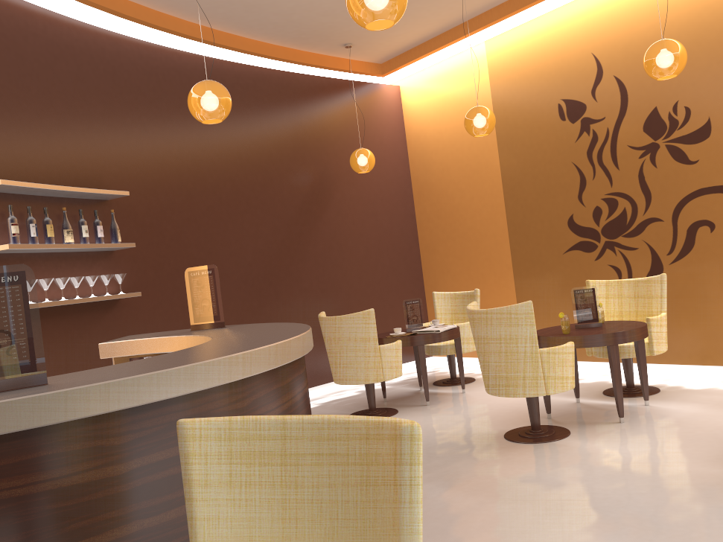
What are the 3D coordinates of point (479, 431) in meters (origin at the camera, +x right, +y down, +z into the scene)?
(0.92, 1.26, 5.17)

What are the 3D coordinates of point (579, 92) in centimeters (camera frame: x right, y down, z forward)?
(227, -186, 688)

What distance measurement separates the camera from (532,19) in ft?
23.8

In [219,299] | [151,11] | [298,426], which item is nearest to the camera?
[298,426]

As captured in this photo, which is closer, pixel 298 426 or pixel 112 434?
pixel 298 426

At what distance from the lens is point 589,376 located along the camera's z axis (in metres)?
6.81

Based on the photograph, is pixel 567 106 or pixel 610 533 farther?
pixel 567 106

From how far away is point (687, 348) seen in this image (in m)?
6.26

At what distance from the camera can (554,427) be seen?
16.3 feet

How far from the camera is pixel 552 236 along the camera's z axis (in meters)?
7.30

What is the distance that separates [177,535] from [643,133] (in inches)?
227

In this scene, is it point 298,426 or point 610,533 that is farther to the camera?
point 610,533

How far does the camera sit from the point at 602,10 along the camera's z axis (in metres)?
6.60

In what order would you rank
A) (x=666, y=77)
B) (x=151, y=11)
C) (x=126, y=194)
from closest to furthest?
1. (x=666, y=77)
2. (x=126, y=194)
3. (x=151, y=11)

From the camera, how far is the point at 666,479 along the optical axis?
368 cm

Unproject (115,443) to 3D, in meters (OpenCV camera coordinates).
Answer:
(-0.81, 0.56, 2.16)

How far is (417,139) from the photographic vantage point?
8797mm

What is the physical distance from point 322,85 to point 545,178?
292cm

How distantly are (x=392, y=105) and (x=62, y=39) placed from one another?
445cm

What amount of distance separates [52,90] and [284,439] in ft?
15.3

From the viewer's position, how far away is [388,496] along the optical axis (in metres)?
1.52

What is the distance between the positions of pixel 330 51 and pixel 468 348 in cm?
383

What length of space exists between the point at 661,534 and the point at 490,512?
85 centimetres
